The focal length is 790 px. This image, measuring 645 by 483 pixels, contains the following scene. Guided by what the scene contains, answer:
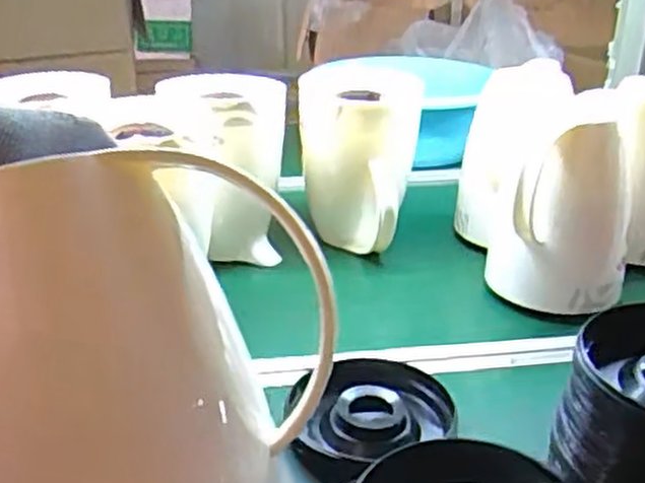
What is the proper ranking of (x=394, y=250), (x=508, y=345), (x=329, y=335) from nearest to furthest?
(x=329, y=335) < (x=508, y=345) < (x=394, y=250)

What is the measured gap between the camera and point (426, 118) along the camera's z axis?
131.9 cm

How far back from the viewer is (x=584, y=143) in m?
0.865

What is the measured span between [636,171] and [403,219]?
0.358m

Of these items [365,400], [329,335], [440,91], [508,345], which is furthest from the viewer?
[440,91]

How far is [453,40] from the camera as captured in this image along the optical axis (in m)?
2.168

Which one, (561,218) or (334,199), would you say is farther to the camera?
(334,199)

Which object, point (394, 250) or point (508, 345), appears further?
point (394, 250)

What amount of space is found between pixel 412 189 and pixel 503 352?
0.527m

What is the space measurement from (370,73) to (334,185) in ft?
0.560

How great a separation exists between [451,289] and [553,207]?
7.28 inches

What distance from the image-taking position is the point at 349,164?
102.4 centimetres

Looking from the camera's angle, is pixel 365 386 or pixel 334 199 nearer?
pixel 365 386

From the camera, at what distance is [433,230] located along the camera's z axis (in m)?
1.176

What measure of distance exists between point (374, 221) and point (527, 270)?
0.212m

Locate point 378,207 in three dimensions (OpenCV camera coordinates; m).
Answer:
(0.074, -0.045, 1.044)

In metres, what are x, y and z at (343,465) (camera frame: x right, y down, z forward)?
(0.018, 0.189, 0.666)

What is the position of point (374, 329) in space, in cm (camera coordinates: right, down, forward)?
(6.2, 10.5, 94.6)

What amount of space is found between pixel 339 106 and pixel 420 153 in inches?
16.27

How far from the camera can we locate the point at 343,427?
28.72 inches

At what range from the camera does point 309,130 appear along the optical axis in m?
1.002

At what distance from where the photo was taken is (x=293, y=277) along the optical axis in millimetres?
1054

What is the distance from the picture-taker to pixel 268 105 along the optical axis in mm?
1034
